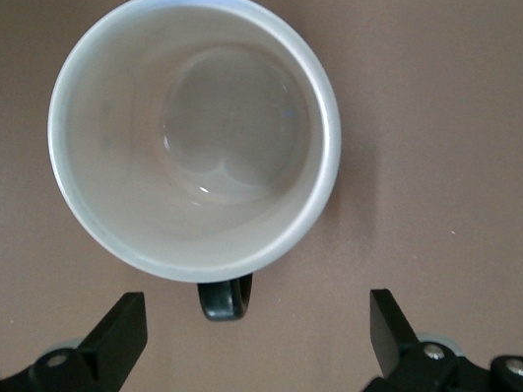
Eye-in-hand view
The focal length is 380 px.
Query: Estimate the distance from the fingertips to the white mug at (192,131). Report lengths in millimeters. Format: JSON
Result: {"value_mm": 94}
